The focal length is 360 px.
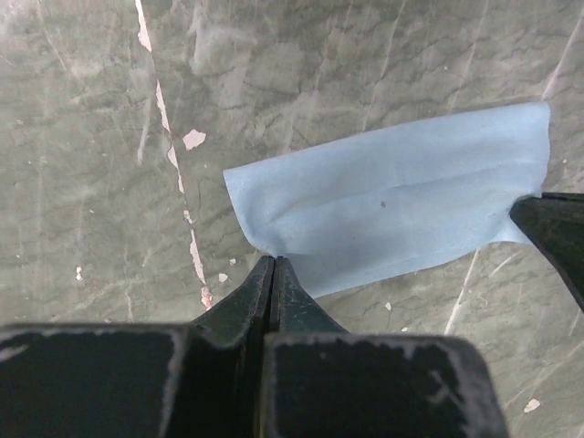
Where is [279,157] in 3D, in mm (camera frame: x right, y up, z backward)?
(-5, 26, -144)

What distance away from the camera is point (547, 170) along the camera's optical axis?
0.539 feet

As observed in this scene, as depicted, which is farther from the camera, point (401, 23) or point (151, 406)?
point (401, 23)

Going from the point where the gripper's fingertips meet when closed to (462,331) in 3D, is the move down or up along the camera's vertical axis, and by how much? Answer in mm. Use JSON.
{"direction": "down", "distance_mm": 40}

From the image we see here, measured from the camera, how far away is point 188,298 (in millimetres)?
159

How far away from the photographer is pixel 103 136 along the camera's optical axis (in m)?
0.13

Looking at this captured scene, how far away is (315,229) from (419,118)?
0.06 metres

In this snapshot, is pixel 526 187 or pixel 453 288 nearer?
pixel 526 187

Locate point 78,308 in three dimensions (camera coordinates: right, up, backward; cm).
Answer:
(-9.1, -3.8, -15.3)

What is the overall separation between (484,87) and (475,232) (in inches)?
2.49

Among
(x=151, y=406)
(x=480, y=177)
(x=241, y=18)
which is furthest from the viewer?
(x=480, y=177)

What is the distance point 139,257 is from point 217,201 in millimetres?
41

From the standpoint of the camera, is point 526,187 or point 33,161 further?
point 526,187

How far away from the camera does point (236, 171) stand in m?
0.14

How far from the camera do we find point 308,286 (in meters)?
0.16

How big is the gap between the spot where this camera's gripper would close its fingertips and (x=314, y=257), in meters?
0.01

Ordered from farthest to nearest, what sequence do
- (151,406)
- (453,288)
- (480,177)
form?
(453,288) → (480,177) → (151,406)

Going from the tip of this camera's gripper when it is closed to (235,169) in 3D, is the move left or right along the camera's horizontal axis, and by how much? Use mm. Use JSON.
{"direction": "left", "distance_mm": 23}

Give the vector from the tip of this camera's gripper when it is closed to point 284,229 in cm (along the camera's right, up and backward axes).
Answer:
(-0.4, 1.5, -0.1)

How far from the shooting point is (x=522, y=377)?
0.20m

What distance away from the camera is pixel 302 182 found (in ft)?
0.48

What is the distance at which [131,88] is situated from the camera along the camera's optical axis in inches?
5.08

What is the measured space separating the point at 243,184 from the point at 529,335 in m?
0.18

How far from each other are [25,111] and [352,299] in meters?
0.15

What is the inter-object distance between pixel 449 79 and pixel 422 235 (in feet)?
0.22

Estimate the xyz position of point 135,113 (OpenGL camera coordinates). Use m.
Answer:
(-0.058, 0.040, -0.132)

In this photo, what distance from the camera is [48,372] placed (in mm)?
31
